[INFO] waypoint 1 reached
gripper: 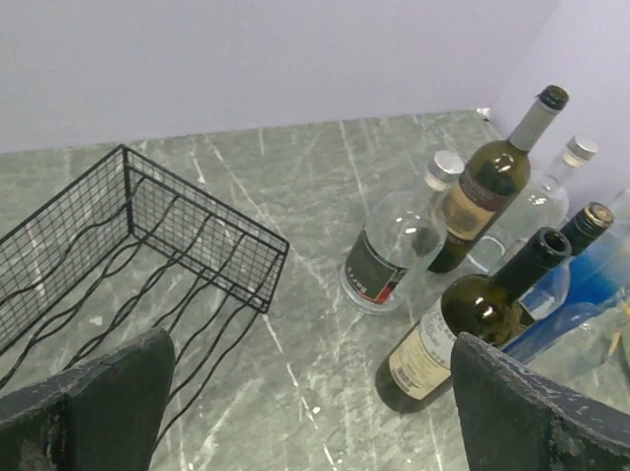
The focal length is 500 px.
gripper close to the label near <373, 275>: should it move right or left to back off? Left.
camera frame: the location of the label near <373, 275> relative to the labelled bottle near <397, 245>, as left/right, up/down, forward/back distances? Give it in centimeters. 2.4 cm to the left, then 3.3 cm down, then 3.4 cm forward.
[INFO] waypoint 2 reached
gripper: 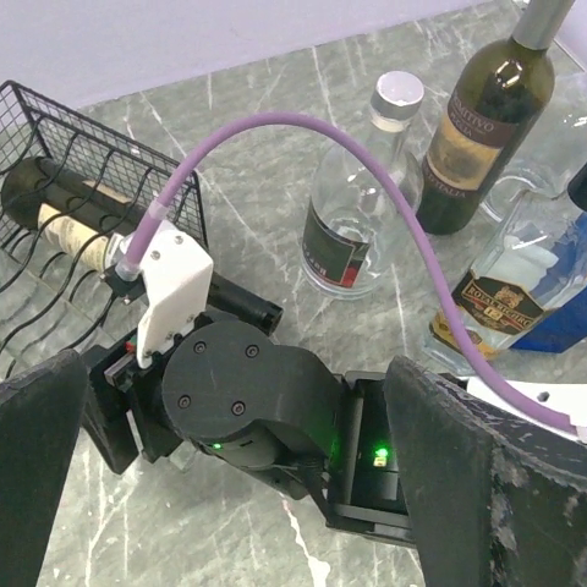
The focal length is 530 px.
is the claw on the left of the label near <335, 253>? Yes.
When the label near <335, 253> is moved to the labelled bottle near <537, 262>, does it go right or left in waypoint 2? Right.
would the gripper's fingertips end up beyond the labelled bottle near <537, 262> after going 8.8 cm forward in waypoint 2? No.
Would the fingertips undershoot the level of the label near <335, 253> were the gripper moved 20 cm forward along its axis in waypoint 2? Yes.
